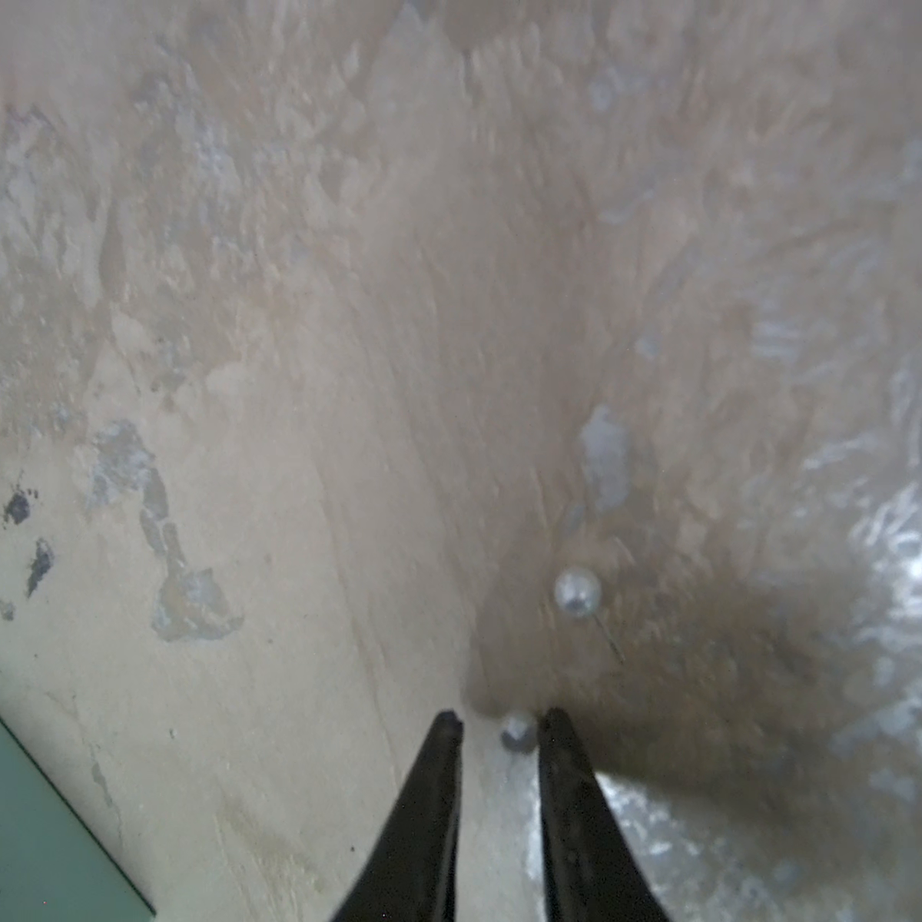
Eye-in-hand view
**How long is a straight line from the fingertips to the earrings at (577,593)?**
The gap is 0.03 m.

